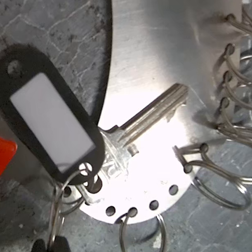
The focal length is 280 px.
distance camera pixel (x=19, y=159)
From where the picture was taken, pixel (x=19, y=159) is about 0.095 meters away.
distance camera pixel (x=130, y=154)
From where the picture was taken, pixel (x=130, y=154) is about 0.112 meters away.
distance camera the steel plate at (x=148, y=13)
From where the picture was taken, the steel plate at (x=148, y=13) is about 0.101 meters away.
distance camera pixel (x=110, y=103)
From where the picture was taken, pixel (x=110, y=103) is about 0.104 meters away.
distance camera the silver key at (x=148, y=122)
From where the picture was taken, the silver key at (x=148, y=122) is about 0.111 meters away.
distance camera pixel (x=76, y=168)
From where the picture was taken, pixel (x=76, y=168) is about 0.102 meters away.
